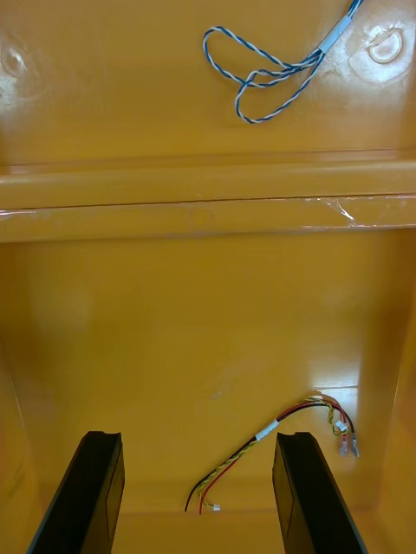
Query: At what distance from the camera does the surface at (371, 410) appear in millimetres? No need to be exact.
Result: 276
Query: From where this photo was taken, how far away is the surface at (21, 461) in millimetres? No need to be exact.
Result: 271
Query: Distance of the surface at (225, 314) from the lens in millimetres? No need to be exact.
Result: 245
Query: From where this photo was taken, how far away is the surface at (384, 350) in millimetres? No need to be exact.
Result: 257
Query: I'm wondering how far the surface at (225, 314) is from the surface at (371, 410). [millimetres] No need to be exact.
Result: 149
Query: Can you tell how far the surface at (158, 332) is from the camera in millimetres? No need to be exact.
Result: 250
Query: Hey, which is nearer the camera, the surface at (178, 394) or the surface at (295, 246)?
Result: surface at (295, 246)
